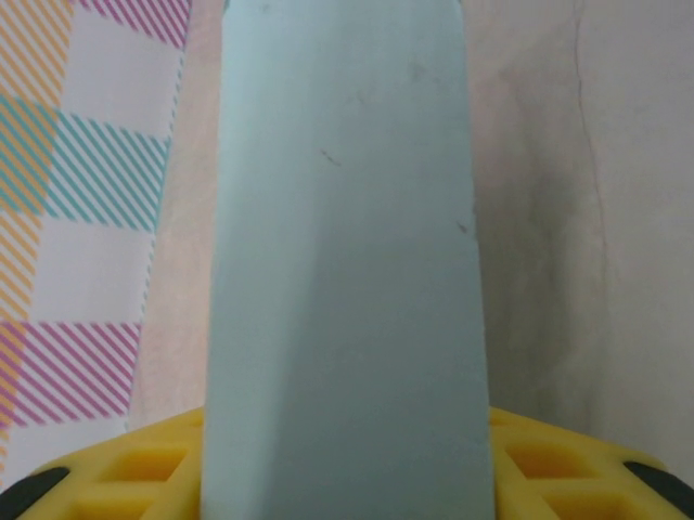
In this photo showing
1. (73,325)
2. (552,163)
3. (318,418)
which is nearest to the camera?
(318,418)

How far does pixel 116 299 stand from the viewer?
38.5cm

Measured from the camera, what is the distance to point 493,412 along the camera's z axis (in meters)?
0.082

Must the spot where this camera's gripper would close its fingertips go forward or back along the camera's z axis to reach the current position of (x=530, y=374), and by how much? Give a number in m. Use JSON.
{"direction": "forward", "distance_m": 0.028}

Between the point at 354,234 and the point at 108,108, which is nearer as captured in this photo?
the point at 354,234

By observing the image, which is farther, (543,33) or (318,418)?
(543,33)

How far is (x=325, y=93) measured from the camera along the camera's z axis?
65 mm

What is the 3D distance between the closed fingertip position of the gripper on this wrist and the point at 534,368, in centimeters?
6.1

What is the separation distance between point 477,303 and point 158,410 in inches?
12.51

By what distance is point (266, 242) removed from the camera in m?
0.061

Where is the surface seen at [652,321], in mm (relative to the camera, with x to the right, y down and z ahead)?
(75, 14, 101)

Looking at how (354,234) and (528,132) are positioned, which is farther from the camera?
(528,132)

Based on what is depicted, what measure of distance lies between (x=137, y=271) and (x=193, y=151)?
141 millimetres

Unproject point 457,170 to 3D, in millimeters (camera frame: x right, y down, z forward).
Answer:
(18, -14, 65)

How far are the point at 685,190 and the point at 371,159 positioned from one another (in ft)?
0.278

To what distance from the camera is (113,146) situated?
0.372m

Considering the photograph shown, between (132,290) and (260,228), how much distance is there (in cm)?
38.0

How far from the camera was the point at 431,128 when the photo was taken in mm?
65

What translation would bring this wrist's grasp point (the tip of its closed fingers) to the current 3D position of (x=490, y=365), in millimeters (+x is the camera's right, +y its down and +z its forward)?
(45, -3, 37)

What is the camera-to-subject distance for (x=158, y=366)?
32.7 centimetres

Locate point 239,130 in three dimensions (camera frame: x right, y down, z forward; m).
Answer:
(-0.015, -0.020, 0.064)

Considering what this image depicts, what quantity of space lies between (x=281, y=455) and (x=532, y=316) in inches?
3.59

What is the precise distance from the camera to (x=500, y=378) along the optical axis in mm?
127

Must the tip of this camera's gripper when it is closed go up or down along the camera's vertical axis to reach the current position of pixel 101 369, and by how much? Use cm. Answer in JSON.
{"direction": "down", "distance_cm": 6.3}

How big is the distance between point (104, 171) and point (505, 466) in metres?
0.399

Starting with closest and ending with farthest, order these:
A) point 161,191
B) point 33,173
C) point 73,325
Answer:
point 33,173, point 73,325, point 161,191

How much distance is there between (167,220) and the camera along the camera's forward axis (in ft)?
1.144
